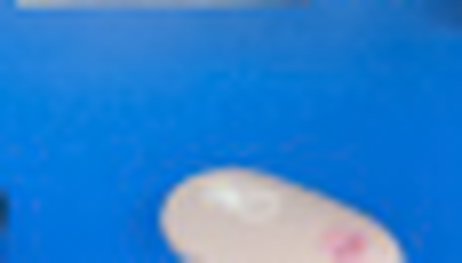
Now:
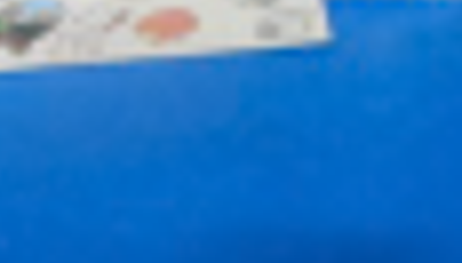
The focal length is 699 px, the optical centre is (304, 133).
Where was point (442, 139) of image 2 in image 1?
[387, 57]
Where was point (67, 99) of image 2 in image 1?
[125, 22]
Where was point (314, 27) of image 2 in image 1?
out of view
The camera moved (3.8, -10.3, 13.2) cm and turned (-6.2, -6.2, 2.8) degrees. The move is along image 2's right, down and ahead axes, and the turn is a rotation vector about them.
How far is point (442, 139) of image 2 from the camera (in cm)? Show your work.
In image 1: (387, 57)
Lens distortion: small
Corrected for the turn = (387, 57) rotated by (6.2, 6.2, -2.8) degrees = (461, -29)
Shift in y = -29 − 139 = -168 px
Pixels from centre = -29 − 133 = -162 px
Depth = (focal length × move down − pixels from centre × move ahead) / shift = (699 × (-10.3) − (-162) × 13.2) / (-168) = (-7199.7 − (-2138.4)) / (-168) = -5061.3 / (-168) = 30.1 cm
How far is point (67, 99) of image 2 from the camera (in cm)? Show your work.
In image 1: (125, 22)
Lens distortion: too large to triangulate
Estimated depth ≈ 32.1 cm
